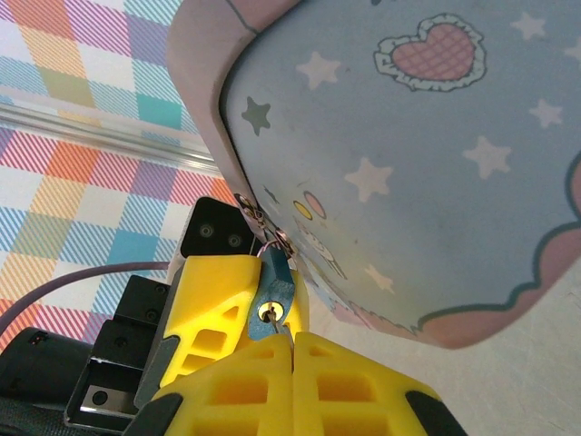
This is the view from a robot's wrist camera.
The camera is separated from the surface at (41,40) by 0.593 m.
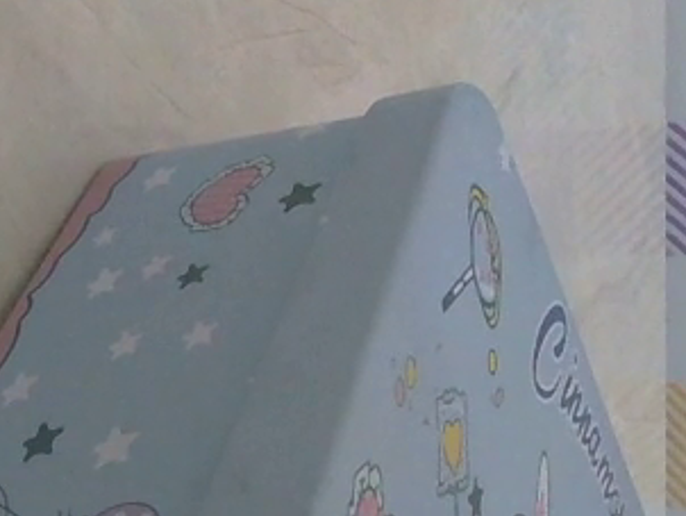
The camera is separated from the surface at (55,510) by 0.110 m.
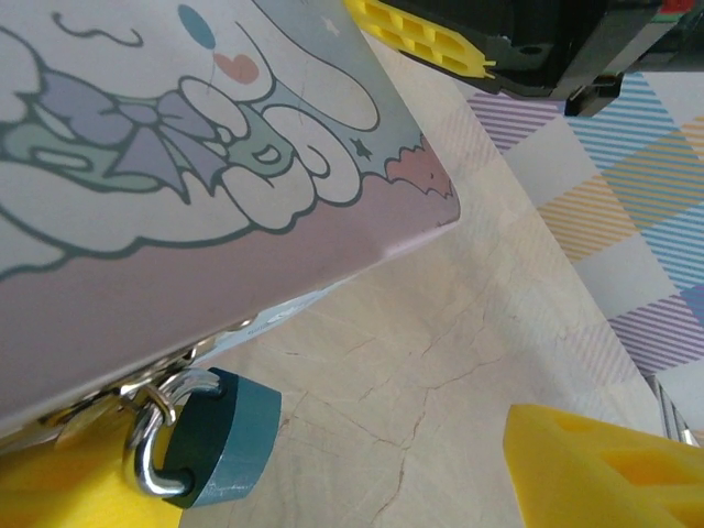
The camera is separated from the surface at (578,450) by 0.069 m.
